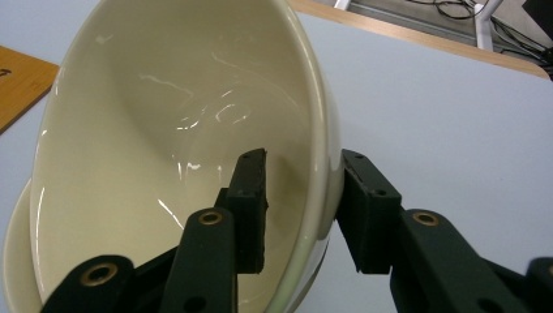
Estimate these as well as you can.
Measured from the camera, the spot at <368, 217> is 73 millimetres away.
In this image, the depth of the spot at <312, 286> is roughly 179 millimetres.
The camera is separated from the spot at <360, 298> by 179 millimetres.
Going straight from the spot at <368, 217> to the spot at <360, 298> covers 133 millimetres.
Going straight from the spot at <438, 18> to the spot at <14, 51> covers 1939 millimetres.
